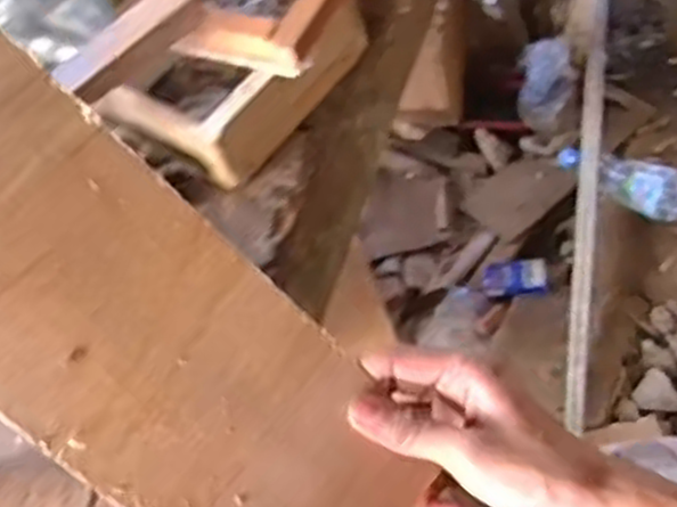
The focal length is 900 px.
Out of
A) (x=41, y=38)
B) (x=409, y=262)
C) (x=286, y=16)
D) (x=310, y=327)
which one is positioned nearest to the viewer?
(x=310, y=327)

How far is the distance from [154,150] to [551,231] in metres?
1.000

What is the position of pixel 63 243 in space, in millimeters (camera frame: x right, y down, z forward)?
(-110, -3, 384)

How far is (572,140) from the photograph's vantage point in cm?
161.9

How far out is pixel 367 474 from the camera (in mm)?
422

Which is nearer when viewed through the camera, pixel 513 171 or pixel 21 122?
pixel 21 122

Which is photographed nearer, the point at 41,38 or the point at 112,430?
the point at 112,430

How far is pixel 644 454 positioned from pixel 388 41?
0.734m

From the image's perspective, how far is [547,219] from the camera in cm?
156.1

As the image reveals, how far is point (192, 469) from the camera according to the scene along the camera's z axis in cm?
39.6

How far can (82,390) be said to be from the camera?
384mm

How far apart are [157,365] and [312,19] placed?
1.226 ft

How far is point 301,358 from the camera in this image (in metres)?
0.415

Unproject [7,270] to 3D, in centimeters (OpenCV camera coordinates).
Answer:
(-13.0, 0.8, 37.7)

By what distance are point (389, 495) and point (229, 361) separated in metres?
0.101

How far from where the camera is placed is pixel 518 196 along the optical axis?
153.8cm

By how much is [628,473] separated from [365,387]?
0.423 ft

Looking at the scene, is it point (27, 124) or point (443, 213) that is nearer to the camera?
point (27, 124)

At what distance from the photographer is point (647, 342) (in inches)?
54.00

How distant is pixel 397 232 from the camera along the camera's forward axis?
155.7 centimetres

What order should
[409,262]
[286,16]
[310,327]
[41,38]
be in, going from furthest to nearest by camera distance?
[409,262], [41,38], [286,16], [310,327]

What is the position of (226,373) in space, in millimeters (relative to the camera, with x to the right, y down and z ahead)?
(-49, 54, 404)

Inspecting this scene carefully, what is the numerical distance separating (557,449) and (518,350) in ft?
3.223
